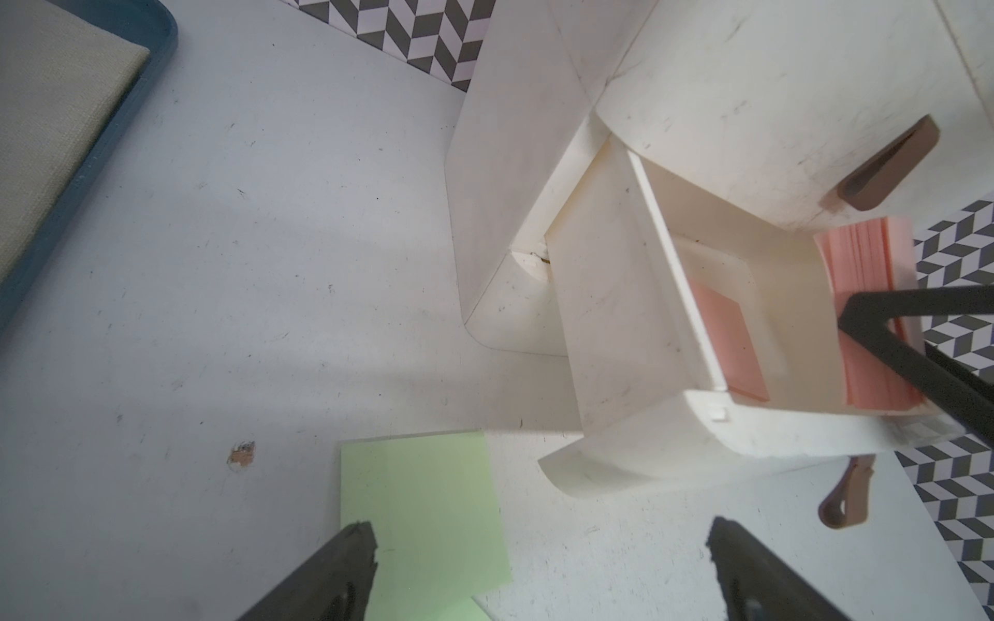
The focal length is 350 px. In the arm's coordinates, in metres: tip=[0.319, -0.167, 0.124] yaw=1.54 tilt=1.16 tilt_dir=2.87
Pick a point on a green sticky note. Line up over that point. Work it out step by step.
Green sticky note: at (420, 516)
Going straight down, the gripper lands at: (419, 558)
Offset right in the picture ~ -0.004 m
Offset up in the picture ~ 0.018 m
Picture right, in the arm's axes = (cos(yaw), sin(yaw)) = (cos(1.54), sin(1.54)) = (0.031, 1.000)
Picture up, in the arm's axes = (-sin(yaw), cos(yaw)) = (-1.000, 0.031)
Move = offset right * picture right + offset up * picture up = -0.004 * (0.031, 1.000) + 0.018 * (-1.000, 0.031) = (-0.018, -0.003) m
New position = tip + move = (0.319, -0.167) + (-0.018, -0.003) = (0.301, -0.170) m
Distance to move = sqrt((-0.018)**2 + (-0.003)**2) = 0.018 m
Lined up before moving (within 0.02 m)? 0.018 < 0.02, so yes
